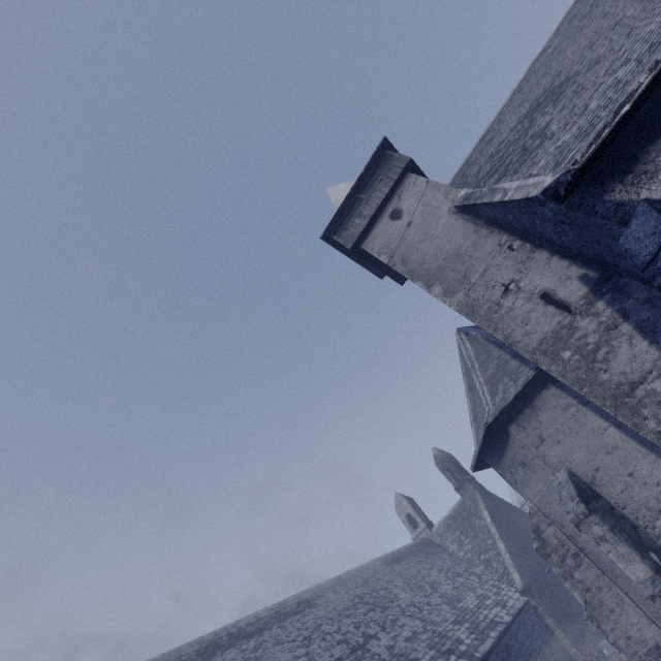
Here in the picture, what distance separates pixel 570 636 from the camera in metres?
16.0

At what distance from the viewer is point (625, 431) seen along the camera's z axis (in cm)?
930

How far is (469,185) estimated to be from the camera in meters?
10.2

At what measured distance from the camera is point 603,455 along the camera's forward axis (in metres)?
9.49

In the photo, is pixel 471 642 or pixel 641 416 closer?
pixel 641 416

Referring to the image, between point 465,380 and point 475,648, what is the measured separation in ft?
33.9

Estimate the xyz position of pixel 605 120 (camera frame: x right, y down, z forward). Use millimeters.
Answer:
(4216, -3219, 5062)

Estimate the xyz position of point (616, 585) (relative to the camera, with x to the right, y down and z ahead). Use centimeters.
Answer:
(894, 797, 1034)

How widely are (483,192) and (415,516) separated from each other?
2814 cm

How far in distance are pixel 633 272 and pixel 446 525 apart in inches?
1021

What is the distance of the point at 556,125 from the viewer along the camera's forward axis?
7.18 meters

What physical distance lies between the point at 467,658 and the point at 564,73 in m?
19.1

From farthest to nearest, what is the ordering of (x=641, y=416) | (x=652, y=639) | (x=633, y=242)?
(x=652, y=639)
(x=641, y=416)
(x=633, y=242)

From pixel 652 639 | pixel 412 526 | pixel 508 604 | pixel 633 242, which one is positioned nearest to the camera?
pixel 633 242

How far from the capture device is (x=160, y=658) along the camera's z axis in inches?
487

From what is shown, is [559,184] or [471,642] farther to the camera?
[471,642]

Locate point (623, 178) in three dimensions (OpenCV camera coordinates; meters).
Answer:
(4.64, -2.41, 5.23)

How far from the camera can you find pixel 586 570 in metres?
10.7

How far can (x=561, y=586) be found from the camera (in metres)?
20.0

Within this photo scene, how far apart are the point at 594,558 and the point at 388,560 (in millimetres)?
15145

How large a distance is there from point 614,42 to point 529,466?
1154 centimetres

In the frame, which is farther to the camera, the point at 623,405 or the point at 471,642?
the point at 471,642

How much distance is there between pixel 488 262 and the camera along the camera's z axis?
29.2ft
